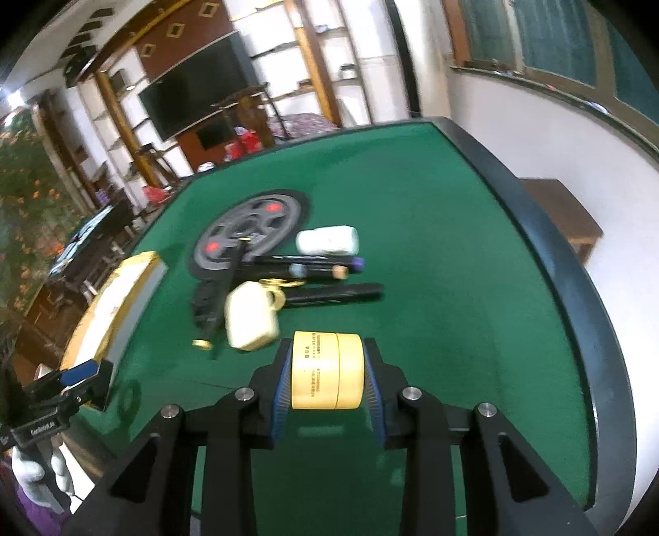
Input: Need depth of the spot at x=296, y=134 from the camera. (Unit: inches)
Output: Approximately 69.3 inches
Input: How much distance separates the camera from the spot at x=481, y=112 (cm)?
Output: Approximately 117.2 centimetres
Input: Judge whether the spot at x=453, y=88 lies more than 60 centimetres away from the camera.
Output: Yep
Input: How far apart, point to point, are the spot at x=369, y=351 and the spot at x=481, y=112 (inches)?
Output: Approximately 72.2 inches
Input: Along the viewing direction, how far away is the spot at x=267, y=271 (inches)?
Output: Approximately 10.6 inches
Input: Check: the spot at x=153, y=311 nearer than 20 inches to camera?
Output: Yep
